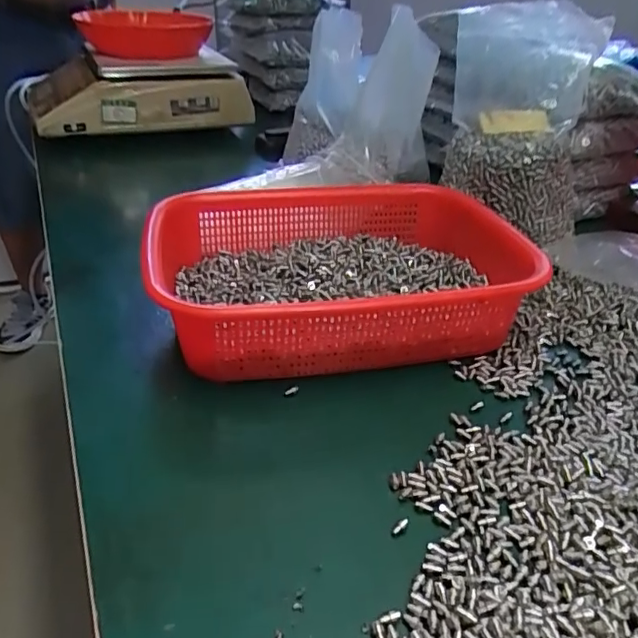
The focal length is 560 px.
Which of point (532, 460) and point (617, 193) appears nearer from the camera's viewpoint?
point (532, 460)

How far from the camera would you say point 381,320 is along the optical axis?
37.0 centimetres

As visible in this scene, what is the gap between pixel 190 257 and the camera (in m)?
0.509

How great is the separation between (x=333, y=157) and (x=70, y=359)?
37.6 centimetres

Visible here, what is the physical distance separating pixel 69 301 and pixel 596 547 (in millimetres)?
432

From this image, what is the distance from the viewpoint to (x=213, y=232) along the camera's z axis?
0.520 m

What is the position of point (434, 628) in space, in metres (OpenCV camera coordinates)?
(0.051, 0.137, 0.247)

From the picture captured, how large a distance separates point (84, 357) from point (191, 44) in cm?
74.7

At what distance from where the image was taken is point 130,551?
280 millimetres

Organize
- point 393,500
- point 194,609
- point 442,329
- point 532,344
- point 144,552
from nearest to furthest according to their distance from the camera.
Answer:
1. point 194,609
2. point 144,552
3. point 393,500
4. point 442,329
5. point 532,344

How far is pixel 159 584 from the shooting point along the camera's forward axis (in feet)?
0.871

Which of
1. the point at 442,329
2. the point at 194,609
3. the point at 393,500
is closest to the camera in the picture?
the point at 194,609

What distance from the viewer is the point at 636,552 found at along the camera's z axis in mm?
277

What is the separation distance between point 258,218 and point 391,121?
19.5 cm

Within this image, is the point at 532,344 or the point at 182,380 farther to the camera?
the point at 532,344

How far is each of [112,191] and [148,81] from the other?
18.3 cm

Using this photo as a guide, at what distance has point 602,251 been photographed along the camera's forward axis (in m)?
0.498

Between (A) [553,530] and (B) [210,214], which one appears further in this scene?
(B) [210,214]

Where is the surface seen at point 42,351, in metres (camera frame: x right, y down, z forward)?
(-0.854, 0.100, 1.725)

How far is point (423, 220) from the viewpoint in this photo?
21.36 inches

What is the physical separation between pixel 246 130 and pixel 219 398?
749 mm

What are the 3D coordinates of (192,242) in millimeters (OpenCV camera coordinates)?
(-114, -69, 505)

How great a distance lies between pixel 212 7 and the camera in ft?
5.020
